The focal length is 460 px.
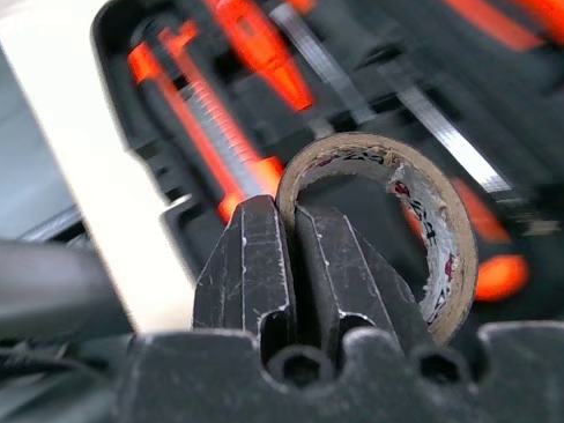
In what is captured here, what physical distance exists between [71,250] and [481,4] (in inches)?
15.17

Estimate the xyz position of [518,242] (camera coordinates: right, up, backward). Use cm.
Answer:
(9.2, -1.2, -18.4)

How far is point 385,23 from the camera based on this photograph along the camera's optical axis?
22.9 cm

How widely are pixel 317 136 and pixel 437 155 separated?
52 millimetres

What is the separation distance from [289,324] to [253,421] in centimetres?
2.0

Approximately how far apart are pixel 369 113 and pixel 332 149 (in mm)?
111

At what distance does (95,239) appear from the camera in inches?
8.27

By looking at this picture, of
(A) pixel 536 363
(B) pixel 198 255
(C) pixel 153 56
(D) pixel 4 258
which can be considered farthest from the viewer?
(D) pixel 4 258

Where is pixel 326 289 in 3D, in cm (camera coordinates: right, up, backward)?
(0.6, -1.1, -6.6)

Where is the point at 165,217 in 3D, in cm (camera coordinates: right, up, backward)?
(-4.8, -0.2, -18.6)

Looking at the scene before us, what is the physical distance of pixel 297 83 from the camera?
219mm

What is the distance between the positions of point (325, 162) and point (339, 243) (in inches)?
1.47

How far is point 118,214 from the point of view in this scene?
21.5 cm

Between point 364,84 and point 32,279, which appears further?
point 32,279

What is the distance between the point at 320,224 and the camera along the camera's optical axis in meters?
0.080

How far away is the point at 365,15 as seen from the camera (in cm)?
23.3

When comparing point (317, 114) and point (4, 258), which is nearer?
point (317, 114)

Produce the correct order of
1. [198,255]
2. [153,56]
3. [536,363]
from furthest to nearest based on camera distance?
[153,56], [198,255], [536,363]

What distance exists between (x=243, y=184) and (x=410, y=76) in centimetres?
9.3

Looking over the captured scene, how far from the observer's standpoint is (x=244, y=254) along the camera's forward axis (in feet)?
0.233

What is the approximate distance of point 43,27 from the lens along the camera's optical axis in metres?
0.281

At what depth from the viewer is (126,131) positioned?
0.683 feet
